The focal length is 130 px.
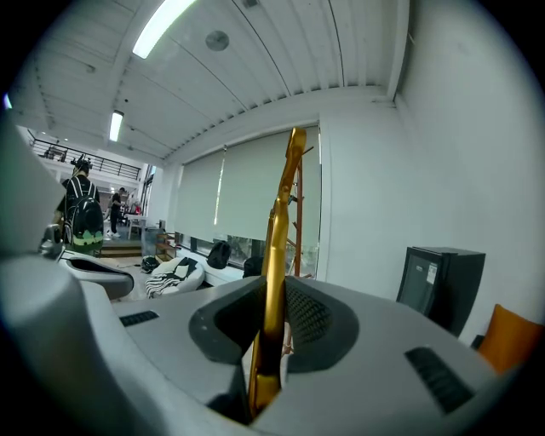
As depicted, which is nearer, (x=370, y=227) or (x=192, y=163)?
(x=370, y=227)

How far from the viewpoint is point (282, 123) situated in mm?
1702

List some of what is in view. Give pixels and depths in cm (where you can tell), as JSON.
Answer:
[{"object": "gold bar", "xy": [278, 247]}, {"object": "stand", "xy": [300, 220], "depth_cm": 78.4}]

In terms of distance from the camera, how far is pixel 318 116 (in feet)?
4.736

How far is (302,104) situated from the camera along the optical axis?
1.402 metres

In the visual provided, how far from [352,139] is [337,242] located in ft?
3.685

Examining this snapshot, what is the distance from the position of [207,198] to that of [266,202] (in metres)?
1.343

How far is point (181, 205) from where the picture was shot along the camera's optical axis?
9.144 ft

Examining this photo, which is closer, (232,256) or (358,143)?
(358,143)

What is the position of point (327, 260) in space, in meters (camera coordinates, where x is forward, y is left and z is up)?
(1.176, -0.510, -0.463)

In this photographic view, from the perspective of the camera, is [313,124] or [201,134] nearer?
[313,124]

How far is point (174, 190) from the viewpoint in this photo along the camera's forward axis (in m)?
2.914

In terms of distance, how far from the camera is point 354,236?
1.098m

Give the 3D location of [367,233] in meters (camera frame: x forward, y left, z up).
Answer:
(1.050, -0.860, -0.193)

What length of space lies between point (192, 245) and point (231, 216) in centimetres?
143.9

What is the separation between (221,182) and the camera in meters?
2.214

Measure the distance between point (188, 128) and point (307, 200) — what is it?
2787mm

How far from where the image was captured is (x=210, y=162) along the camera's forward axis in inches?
96.91
